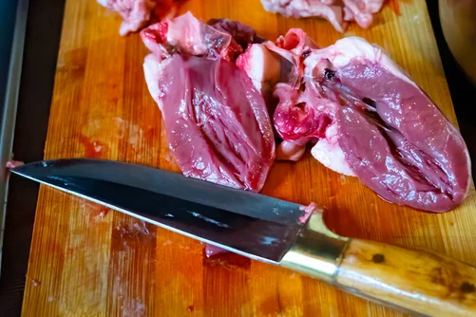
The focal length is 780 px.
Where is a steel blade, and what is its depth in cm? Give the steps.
Position in the image: (180, 204)
Opposite edges: (11, 170), (296, 233)
Size in the image = √((296 − 11)² + (233 − 170)²) = 292 px
Actual size ≈ 16.1 cm
Depth = focal length × actual size / size in the image = 780 × 16.1 / 292 = 43.0 cm
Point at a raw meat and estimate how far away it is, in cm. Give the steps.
Position in the image: (372, 125)
Opposite edges: (285, 40), (466, 194)
Size in the image = √((466 − 285)² + (194 − 40)²) = 238 px
Actual size ≈ 13.7 cm
Depth = focal length × actual size / size in the image = 780 × 13.7 / 238 = 44.9 cm
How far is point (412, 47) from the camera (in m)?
0.507
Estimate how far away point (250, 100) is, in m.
0.472
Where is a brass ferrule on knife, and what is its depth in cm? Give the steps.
Position in the image: (316, 250)
Opposite edges: (308, 274), (322, 210)
Size in the image = √((322 − 308)² + (274 − 210)²) = 66 px
Actual size ≈ 3.4 cm
Depth = focal length × actual size / size in the image = 780 × 3.4 / 66 = 40.2 cm
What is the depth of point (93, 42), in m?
0.529
